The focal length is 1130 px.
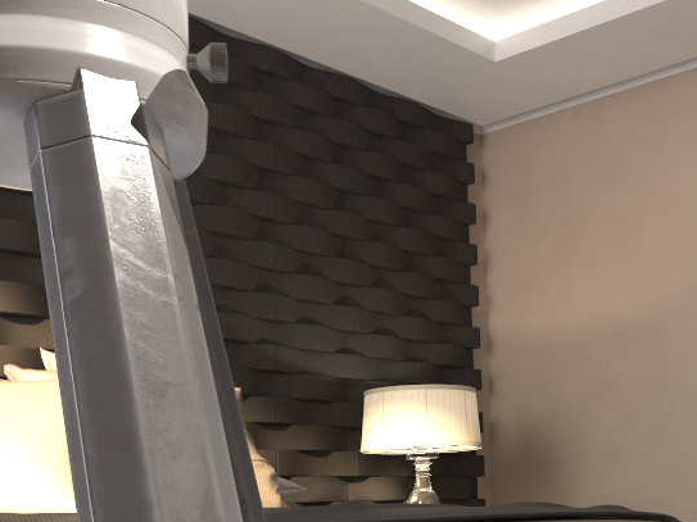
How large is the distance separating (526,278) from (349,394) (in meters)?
1.13

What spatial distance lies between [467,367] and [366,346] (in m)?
0.65

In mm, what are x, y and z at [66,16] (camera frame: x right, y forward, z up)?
(-87, 389, 77)

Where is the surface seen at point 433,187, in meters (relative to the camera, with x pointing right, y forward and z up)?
(0.39, 5.23, 0.34)

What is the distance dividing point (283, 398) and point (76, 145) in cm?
408

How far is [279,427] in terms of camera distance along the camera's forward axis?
14.5ft

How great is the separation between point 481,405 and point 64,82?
5049 millimetres

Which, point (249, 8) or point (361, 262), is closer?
point (249, 8)

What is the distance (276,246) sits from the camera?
4.51 m

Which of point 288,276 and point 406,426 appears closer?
point 406,426

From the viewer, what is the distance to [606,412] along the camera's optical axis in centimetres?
485

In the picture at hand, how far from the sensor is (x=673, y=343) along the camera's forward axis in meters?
4.64

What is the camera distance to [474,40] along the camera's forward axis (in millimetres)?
4705

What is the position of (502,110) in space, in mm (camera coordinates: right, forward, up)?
(723, 5339, 709)

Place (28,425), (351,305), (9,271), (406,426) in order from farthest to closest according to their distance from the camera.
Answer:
(351,305)
(406,426)
(9,271)
(28,425)

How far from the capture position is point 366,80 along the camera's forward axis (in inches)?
198

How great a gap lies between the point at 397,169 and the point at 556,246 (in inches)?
32.2

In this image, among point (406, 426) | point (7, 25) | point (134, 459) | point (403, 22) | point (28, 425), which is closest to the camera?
point (134, 459)

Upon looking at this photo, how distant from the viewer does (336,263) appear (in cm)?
473

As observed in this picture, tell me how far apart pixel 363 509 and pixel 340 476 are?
2.07m

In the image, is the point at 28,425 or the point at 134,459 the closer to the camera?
the point at 134,459

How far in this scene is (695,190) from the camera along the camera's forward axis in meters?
4.68

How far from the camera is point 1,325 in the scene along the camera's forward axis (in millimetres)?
3753
